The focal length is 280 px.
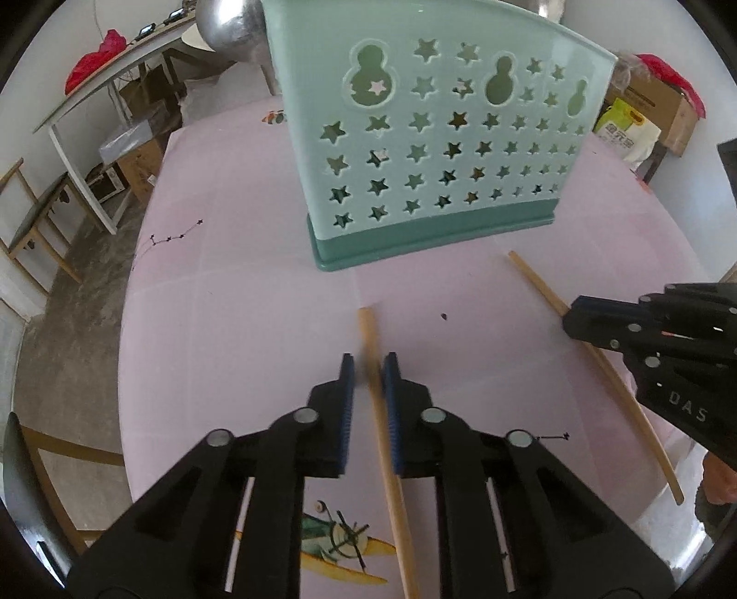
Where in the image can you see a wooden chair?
(37, 217)

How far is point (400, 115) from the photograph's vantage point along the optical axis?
9.5cm

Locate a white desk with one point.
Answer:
(79, 96)

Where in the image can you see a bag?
(627, 129)

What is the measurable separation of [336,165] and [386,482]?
0.442 ft

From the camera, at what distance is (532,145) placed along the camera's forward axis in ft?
0.40

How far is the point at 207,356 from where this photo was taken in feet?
0.43

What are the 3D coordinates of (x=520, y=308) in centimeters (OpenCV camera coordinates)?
(8.5, 0.8, 14.5)

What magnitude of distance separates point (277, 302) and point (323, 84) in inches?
4.35

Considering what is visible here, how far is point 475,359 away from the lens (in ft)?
0.43

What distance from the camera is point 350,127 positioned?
0.313 feet

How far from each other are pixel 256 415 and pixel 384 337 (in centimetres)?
7.3

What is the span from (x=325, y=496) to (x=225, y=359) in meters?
0.08

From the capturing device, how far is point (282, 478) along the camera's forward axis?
53 millimetres

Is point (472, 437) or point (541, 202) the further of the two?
point (541, 202)

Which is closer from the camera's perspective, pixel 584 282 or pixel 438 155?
pixel 438 155

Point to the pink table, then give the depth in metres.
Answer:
(240, 314), 0.145 metres

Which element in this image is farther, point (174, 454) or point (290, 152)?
point (290, 152)

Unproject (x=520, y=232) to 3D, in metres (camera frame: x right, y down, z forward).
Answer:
(0.106, -0.043, 0.176)

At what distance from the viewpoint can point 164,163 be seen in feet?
0.86

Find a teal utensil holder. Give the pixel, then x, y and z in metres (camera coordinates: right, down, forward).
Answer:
(438,138), at (0.030, -0.068, 0.109)

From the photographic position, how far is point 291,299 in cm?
15.0
